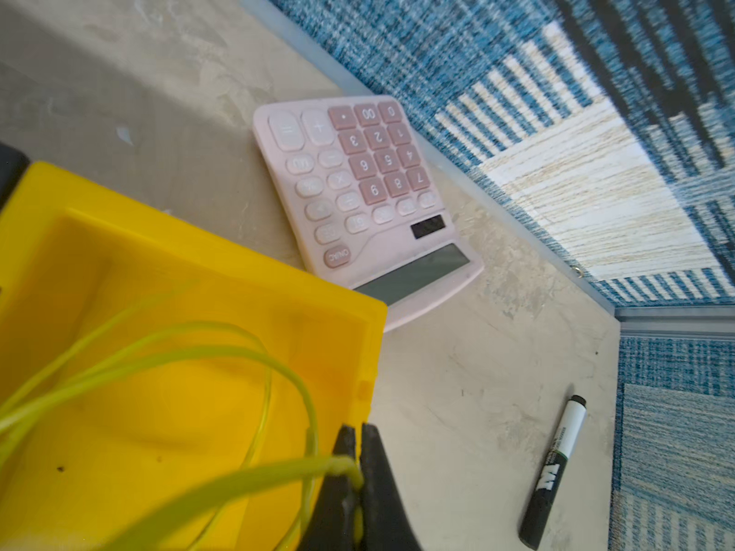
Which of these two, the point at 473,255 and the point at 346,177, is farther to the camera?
the point at 473,255

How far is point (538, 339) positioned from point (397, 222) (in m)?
0.218

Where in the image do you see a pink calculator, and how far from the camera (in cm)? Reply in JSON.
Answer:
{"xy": [365, 191], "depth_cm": 20.1}

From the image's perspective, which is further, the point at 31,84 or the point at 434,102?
the point at 434,102

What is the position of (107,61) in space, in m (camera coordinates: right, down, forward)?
(-0.132, -0.102, 0.151)

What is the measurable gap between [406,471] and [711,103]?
31.1cm

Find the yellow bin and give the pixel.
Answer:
[112,267]

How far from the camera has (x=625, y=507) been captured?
412 mm

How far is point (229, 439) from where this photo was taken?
0.162 m

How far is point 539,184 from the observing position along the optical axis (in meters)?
0.315

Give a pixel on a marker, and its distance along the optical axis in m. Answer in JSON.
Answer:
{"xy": [556, 467], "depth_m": 0.302}

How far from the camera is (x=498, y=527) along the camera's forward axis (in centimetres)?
27.1

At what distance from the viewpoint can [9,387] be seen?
0.090 metres

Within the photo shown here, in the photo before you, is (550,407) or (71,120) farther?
(550,407)

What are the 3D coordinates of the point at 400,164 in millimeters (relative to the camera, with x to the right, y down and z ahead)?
(23, -75, 223)

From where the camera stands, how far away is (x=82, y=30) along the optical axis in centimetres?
14.7

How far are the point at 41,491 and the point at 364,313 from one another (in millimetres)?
147

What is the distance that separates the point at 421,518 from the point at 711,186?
13.34 inches

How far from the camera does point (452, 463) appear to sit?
0.817 feet

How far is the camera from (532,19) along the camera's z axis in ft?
0.649
